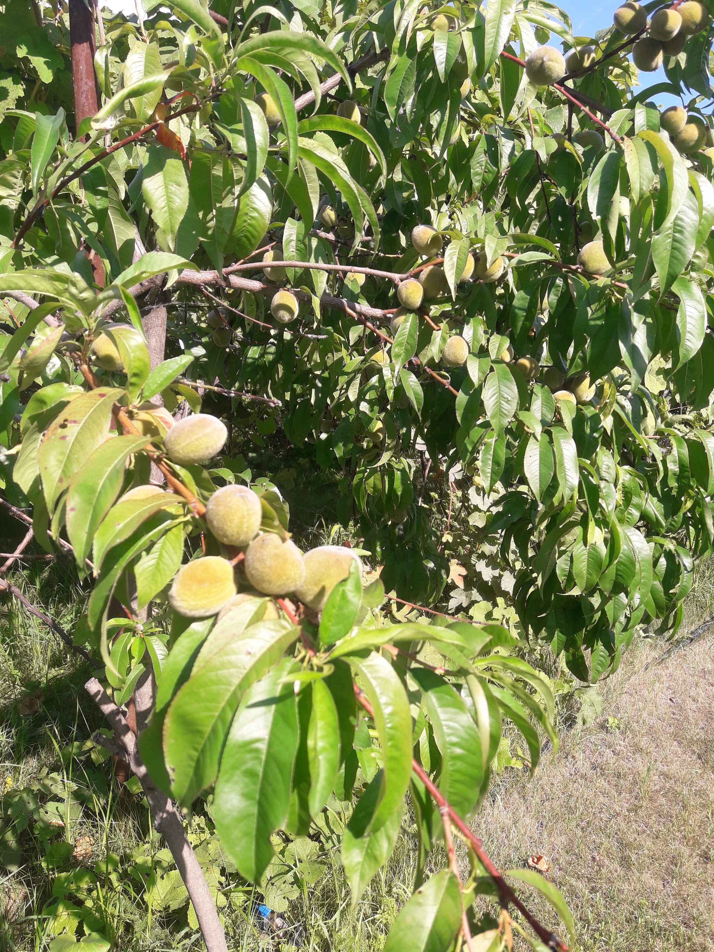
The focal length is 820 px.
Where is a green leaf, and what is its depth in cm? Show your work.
Position in the image: (257, 772)
Edge pixels: (240, 873), (286, 658)
Apparent size = √((286 - 240)² + (873 - 658)²) = 220 px
Physical size ≈ 10.6 cm
Depth = focal length · physical size / apparent size = 820 · 10.6 / 220 = 39.5 cm
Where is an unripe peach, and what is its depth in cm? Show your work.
Position in the image: (325, 573)
Edge pixels: (303, 603), (344, 546)
Apparent size = √((344 - 303)² + (603 - 546)²) = 70 px
Physical size ≈ 4.3 cm
Depth = focal length · physical size / apparent size = 820 · 4.3 / 70 = 50.4 cm
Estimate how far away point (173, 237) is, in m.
0.636
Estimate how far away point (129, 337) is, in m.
0.573
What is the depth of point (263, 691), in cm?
40.7
